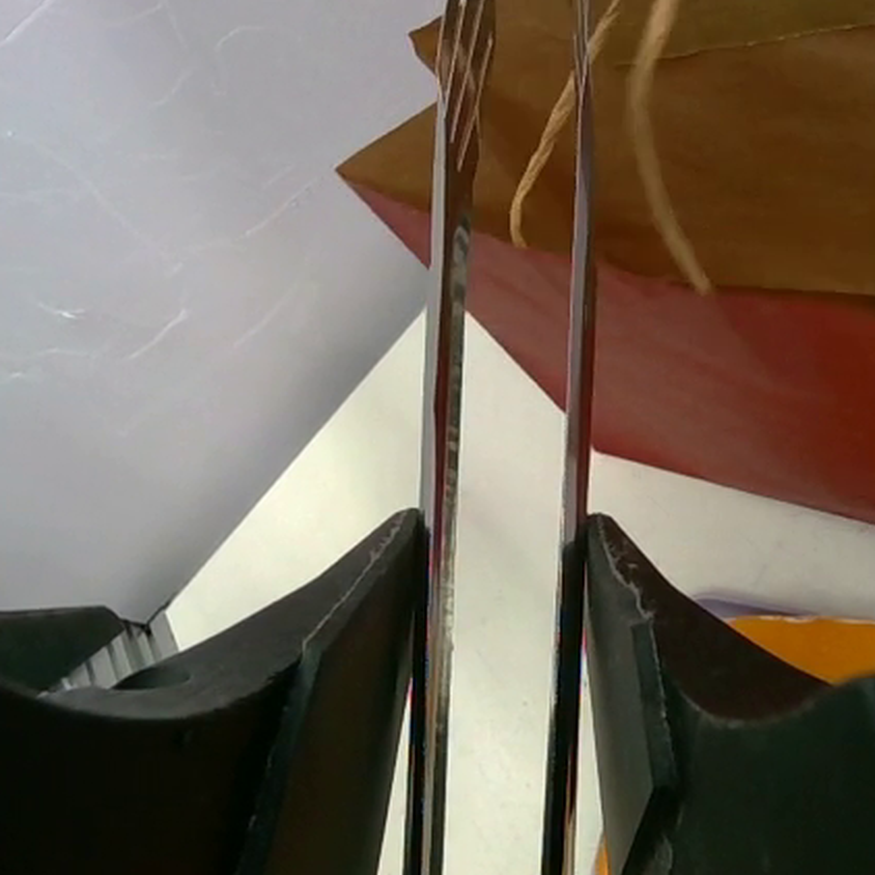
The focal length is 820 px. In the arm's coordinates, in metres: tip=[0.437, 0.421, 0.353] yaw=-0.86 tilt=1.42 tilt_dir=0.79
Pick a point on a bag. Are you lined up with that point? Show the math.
Bag: at (865, 88)
Spot straight below the gripper: (863, 759)
Error right in the picture ≈ 0.081 m
Error up in the picture ≈ 0.219 m
Picture right, in the arm's axes = (cos(yaw), sin(yaw)) = (cos(-0.86), sin(-0.86)) = (0.652, -0.758)
Picture up, in the arm's axes = (-sin(yaw), cos(yaw)) = (0.758, 0.652)
Move = error right × picture right + error up × picture up = 0.081 × (0.652, -0.758) + 0.219 × (0.758, 0.652) = (0.219, 0.081) m
Target = tip + move = (0.437, 0.421) + (0.219, 0.081) = (0.656, 0.502) m
Distance to move = √(0.219² + 0.081²) = 0.233 m
Lined up (within 0.02 m)? 0.233 ≥ 0.02, so no
